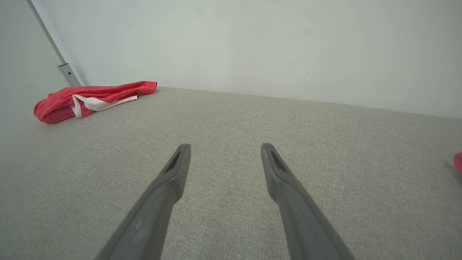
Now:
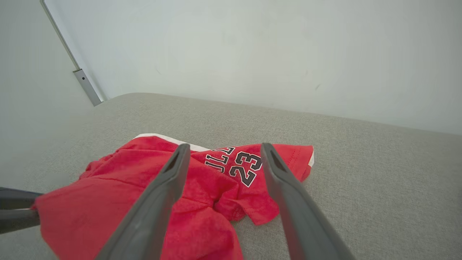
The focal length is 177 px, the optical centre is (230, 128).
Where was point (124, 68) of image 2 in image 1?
[112, 61]
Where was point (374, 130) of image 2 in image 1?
[360, 111]
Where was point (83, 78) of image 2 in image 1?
[69, 73]
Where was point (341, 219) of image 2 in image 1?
[328, 189]
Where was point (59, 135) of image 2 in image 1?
[43, 125]
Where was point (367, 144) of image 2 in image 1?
[353, 123]
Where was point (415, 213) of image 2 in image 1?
[401, 182]
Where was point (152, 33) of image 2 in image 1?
[140, 24]
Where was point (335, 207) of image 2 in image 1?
[322, 178]
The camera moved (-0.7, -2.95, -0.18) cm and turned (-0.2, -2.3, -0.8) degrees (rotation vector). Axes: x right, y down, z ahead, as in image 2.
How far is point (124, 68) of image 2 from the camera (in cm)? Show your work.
Same point in image 1: (112, 61)
Lens distortion: small
Without the rotation = (112, 61) rotated by (0.2, 2.3, 0.8) degrees = (123, 60)
Shift in y = 60 - 68 = -8 px, too small to triangulate
Depth by eye ≈ 74.7 cm
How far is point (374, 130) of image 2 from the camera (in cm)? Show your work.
Same point in image 1: (360, 111)
Lens distortion: small
Without the rotation = (360, 111) rotated by (0.2, 2.3, 0.8) degrees = (372, 112)
Shift in y = 112 - 130 = -18 px
Pixels from centre = 112 - 128 = -16 px
Depth = (focal length × move down - pixels from centre × move ahead) / shift = (177 × (-2.95) - (-16) × (-0.18)) / (-18) = (-522.15 - 2.88) / (-18) = -525.03 / (-18) = 29.2 cm
